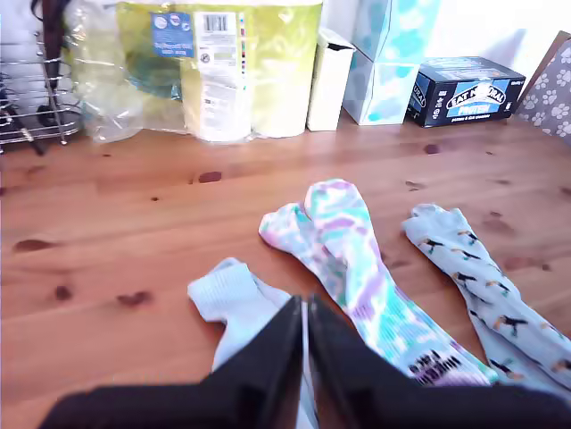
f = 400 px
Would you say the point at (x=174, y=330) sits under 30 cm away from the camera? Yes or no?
no
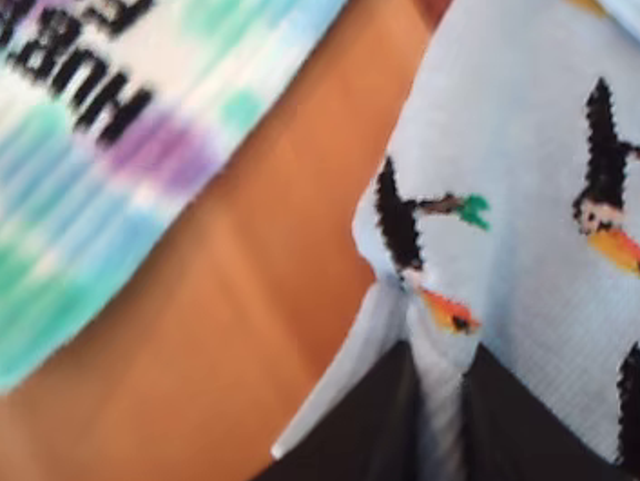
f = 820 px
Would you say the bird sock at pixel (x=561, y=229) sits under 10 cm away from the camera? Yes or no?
no
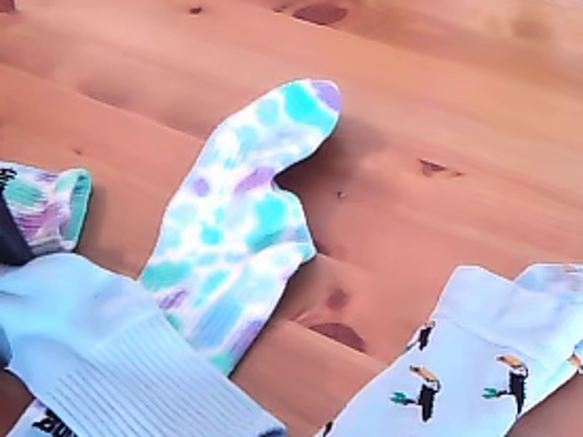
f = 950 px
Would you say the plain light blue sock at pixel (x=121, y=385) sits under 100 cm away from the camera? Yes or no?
yes
